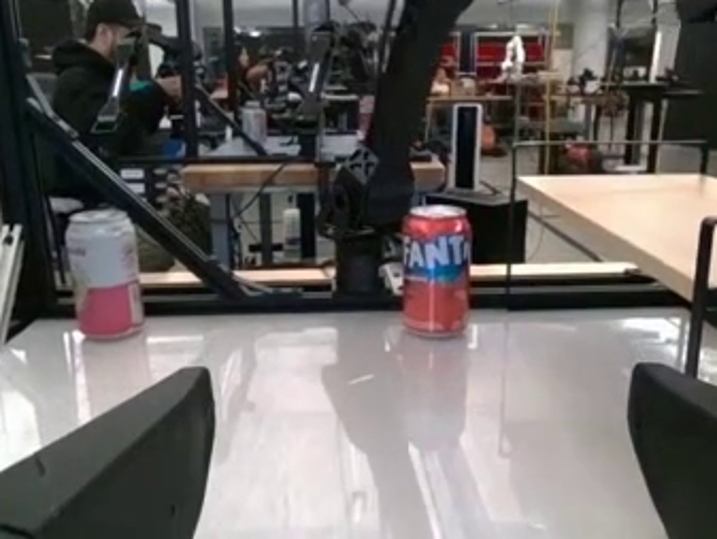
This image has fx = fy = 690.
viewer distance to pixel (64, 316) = 761 millimeters
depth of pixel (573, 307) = 773 millimeters
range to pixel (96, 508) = 69 millimeters
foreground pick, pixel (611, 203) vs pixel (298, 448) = pixel (298, 448)
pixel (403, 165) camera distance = 713 millimeters
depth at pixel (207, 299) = 770 millimeters
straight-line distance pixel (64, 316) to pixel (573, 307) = 568 millimeters
